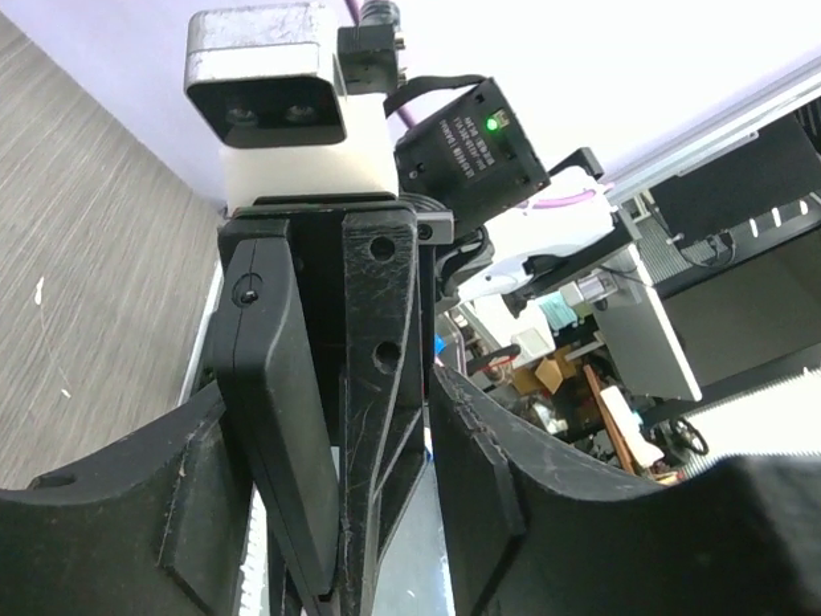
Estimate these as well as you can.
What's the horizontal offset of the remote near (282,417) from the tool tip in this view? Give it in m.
Left: 0.011 meters.
